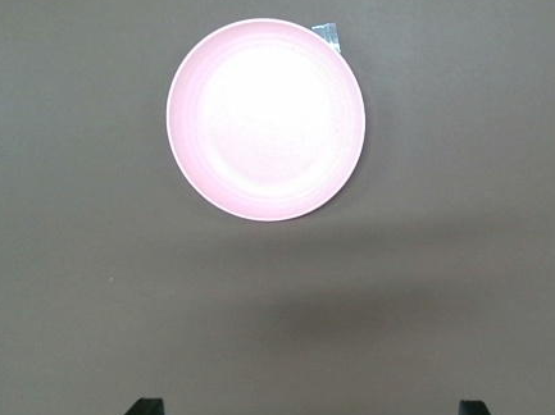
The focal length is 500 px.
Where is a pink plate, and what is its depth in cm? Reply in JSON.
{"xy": [265, 105], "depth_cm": 50.6}
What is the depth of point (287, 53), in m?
0.495
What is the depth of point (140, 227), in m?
0.537
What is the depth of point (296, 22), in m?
0.498
